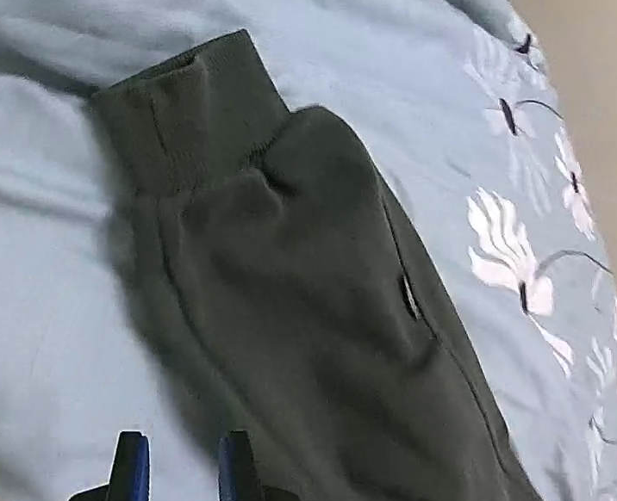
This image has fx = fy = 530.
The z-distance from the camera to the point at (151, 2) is 20 centimetres.
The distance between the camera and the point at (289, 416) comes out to 23 centimetres.
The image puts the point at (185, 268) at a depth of 22 centimetres.
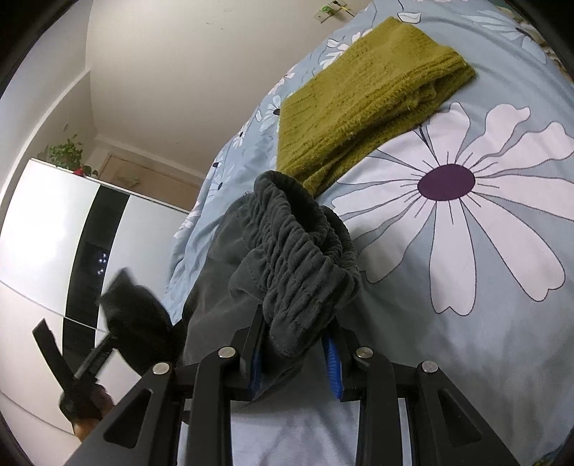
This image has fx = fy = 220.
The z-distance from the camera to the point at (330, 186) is 23 centimetres.
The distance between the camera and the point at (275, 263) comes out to 10 centimetres.
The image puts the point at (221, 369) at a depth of 7 centimetres.
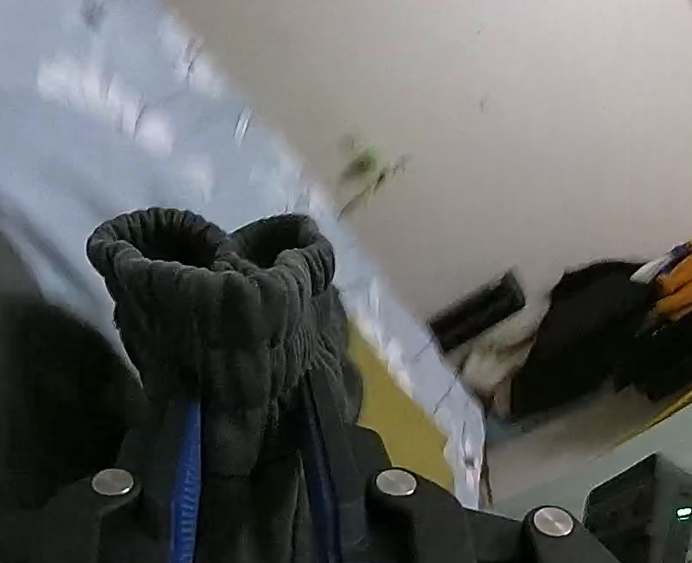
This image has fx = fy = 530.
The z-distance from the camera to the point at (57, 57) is 47 centimetres.
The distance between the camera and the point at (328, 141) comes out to 188 centimetres.
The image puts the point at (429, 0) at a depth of 166 centimetres.
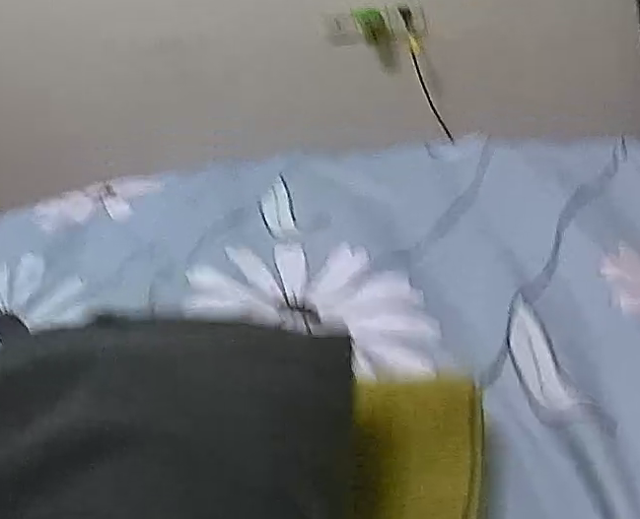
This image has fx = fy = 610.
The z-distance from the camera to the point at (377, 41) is 145 centimetres.
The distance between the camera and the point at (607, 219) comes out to 41 centimetres.
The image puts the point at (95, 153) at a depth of 179 centimetres.
